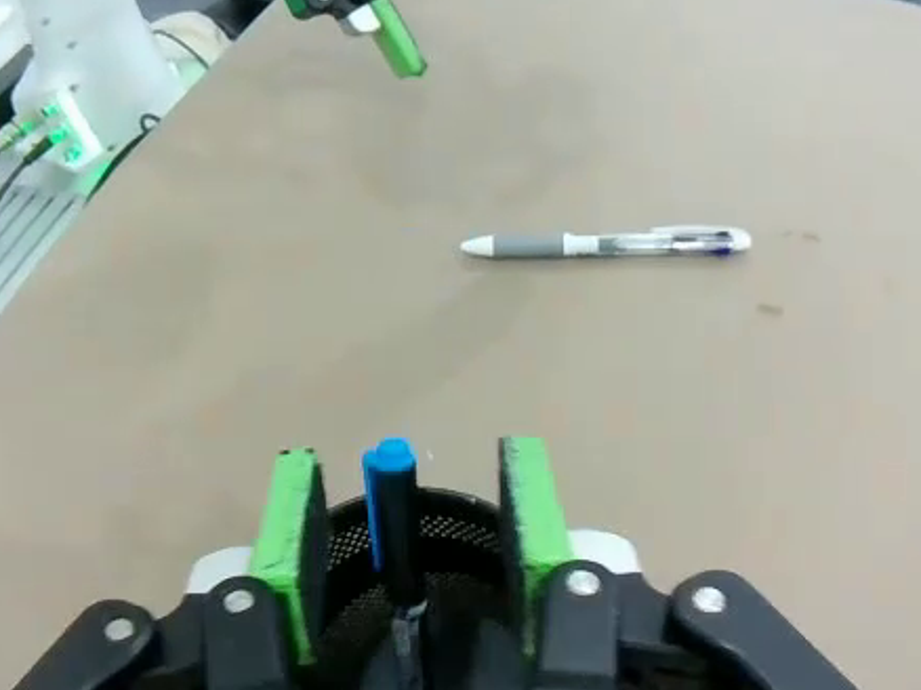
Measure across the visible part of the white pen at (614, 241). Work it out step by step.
Actual size ≈ 14.3 cm
Endpoints: (461, 244), (751, 240)
Size in the image = √((751 - 461)² + (244 - 240)²) = 290 px
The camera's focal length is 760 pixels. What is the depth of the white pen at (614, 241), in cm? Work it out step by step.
Distance = focal length · actual size / size in the image = 760 · 14.3 / 290 = 37.5 cm
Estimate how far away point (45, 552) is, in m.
0.303
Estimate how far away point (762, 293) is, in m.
0.330
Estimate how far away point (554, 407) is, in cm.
31.2
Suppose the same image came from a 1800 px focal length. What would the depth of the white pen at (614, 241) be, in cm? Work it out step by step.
Distance = focal length · actual size / size in the image = 1800 · 14.3 / 290 = 88.8 cm
